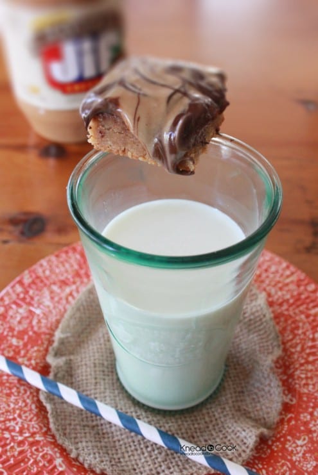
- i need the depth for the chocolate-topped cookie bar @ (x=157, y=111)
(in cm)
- Somewhere near 34.5 cm.
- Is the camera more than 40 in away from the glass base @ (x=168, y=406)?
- No
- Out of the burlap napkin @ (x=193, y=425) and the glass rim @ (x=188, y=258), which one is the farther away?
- That would be the burlap napkin.
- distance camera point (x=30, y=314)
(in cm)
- Roughly 40.4 cm from the viewpoint.
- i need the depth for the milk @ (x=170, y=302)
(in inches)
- Roughly 13.0 in.
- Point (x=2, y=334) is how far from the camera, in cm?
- The camera is 39.2 cm from point (x=2, y=334).
